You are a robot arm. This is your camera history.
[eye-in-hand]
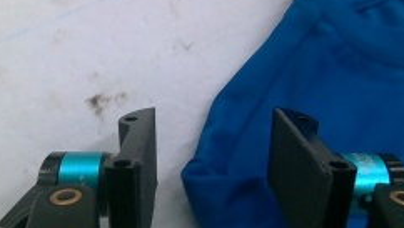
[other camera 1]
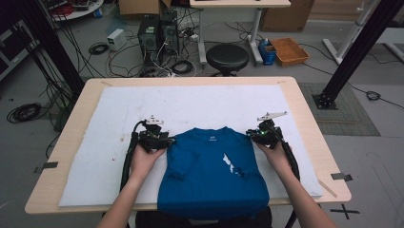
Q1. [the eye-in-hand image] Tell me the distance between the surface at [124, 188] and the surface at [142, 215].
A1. 0.8 cm

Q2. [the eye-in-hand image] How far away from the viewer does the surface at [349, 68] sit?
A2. 14.4 cm

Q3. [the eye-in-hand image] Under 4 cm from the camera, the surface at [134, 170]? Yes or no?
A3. no

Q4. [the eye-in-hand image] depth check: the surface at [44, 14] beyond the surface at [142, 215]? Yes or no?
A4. yes

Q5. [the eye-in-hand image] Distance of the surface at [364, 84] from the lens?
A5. 14.3 cm

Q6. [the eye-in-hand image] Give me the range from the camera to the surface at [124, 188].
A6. 7.1 cm

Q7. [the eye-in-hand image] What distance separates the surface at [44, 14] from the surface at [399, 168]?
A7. 12.6 cm

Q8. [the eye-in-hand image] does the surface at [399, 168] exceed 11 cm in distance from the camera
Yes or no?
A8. no

